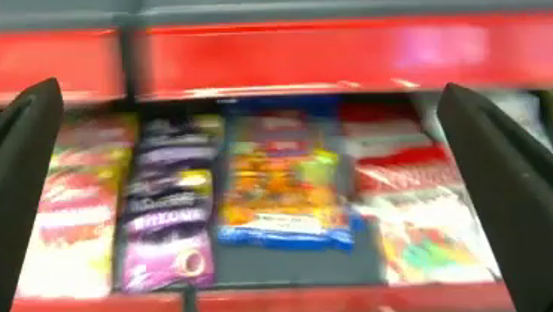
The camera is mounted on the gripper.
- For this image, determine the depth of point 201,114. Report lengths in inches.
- About 27.1 in.
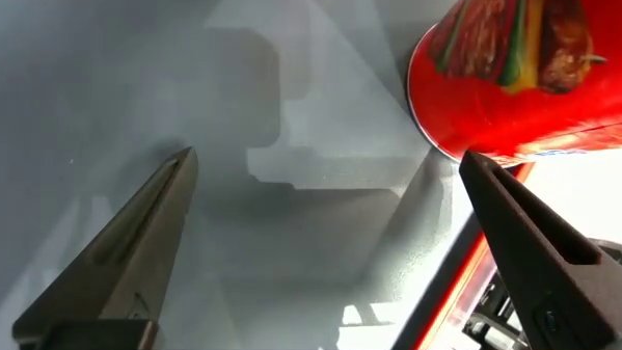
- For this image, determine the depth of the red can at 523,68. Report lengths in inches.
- About 3.4 in.
